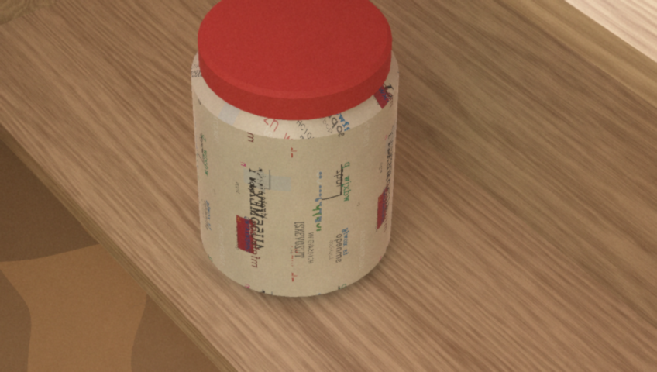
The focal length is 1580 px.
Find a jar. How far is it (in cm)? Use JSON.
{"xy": [295, 141], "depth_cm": 63.2}
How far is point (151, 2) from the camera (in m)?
0.860
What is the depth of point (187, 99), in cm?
80.1
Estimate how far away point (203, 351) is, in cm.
69.2
